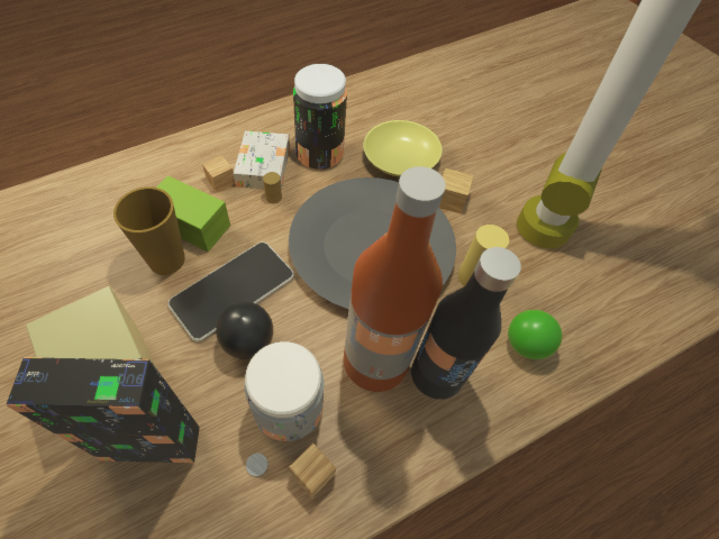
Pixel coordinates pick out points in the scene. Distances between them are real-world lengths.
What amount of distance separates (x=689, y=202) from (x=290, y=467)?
2.204 feet

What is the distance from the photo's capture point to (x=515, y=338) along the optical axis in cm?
56.8

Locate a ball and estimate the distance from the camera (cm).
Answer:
(244, 329), 51.6 cm

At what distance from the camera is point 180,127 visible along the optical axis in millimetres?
1774

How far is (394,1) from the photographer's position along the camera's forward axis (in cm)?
232.3

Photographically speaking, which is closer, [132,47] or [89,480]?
[89,480]

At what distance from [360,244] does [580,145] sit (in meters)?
0.281

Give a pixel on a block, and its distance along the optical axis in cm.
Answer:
[312, 469], 47.4 cm

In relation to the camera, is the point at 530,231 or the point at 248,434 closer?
the point at 248,434

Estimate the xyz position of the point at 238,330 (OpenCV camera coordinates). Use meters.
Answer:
(-0.131, 0.066, 0.515)

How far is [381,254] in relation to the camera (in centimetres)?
38.1

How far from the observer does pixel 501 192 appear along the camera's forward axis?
73.6 centimetres

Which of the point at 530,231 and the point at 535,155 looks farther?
the point at 535,155

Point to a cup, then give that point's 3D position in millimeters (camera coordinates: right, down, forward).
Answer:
(156, 239), at (-235, -34, 545)

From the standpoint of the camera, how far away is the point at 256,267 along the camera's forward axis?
24.57 inches

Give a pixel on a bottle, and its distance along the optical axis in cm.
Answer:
[394,288], 38.6 cm

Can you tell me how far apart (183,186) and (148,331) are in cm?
19.8

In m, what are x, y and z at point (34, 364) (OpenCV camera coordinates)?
(-0.246, 0.072, 0.348)

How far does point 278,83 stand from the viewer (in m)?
1.946

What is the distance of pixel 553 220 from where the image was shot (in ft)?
2.151

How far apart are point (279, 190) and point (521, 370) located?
38.8 centimetres
